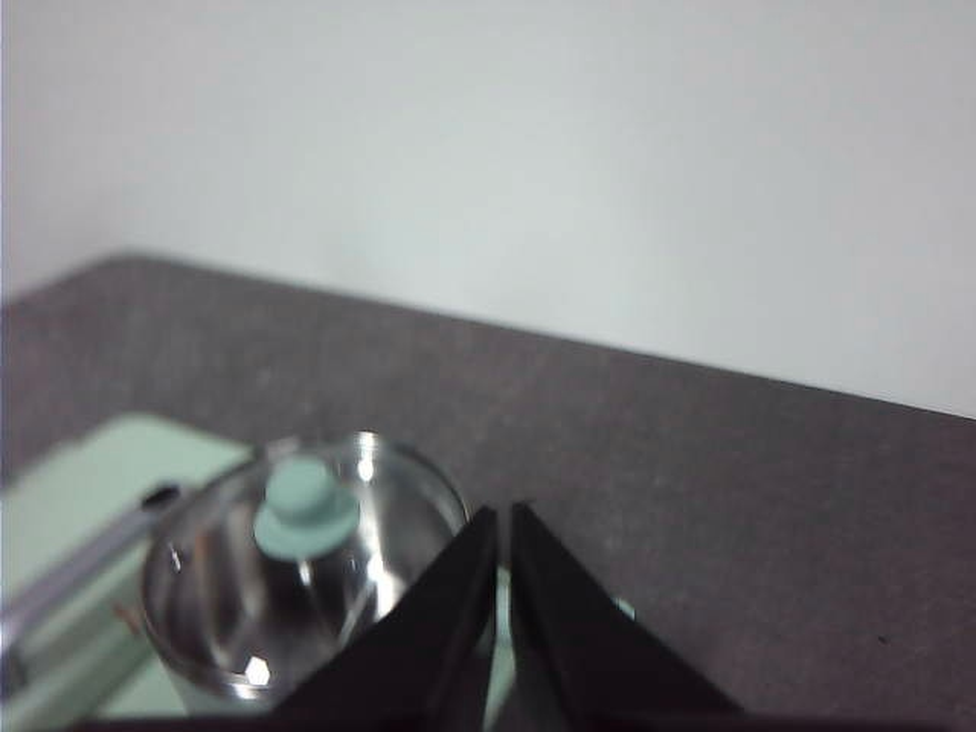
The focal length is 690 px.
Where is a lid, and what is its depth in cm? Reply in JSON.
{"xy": [260, 586], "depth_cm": 37.4}
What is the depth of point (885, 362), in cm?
66.8
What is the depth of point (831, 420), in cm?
66.7
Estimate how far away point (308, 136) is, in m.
0.816
